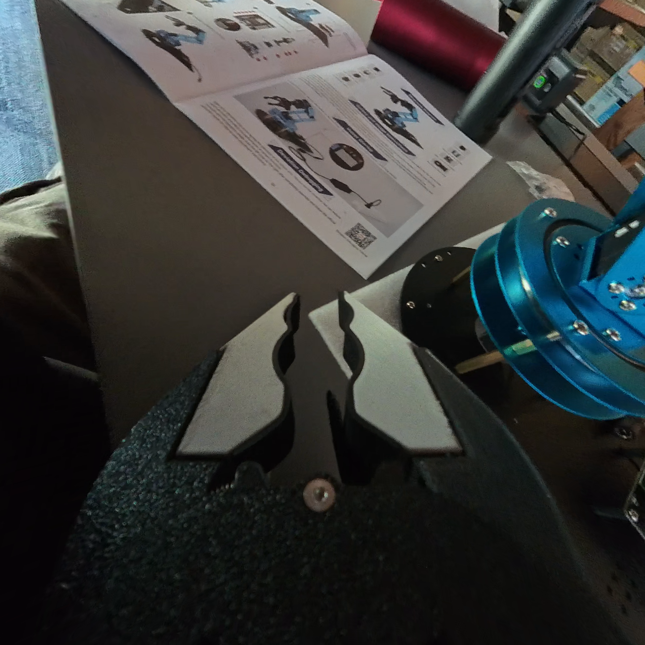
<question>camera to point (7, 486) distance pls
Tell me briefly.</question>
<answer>The distance between the lens and point (7, 486) is 4.1 inches.</answer>
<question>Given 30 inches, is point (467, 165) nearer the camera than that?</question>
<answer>yes</answer>
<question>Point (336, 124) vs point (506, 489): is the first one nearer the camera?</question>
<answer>no</answer>
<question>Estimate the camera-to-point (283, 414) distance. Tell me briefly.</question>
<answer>From the lens, point (283, 414) is about 2.8 inches away.</answer>
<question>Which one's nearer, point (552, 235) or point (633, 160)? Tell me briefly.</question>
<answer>For point (552, 235) versus point (633, 160), closer to the camera is point (552, 235).</answer>
